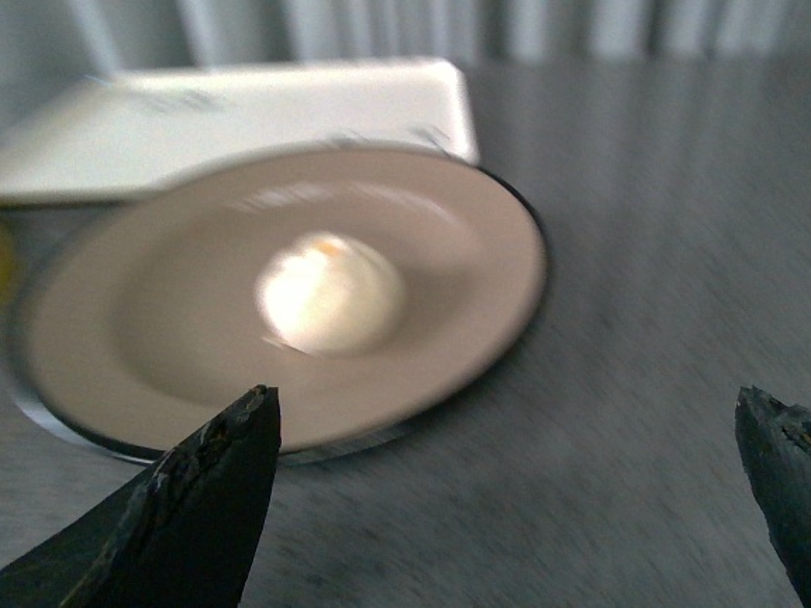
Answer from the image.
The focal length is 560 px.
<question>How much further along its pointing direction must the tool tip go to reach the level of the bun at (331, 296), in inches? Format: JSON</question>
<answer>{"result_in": 4.2}</answer>
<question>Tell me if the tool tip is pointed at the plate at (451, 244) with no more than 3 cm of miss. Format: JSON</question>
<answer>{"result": false}</answer>
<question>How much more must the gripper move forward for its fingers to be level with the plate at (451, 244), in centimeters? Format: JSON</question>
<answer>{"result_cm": 16.9}</answer>
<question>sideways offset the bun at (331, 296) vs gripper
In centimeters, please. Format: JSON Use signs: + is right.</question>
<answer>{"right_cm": -5.4}</answer>
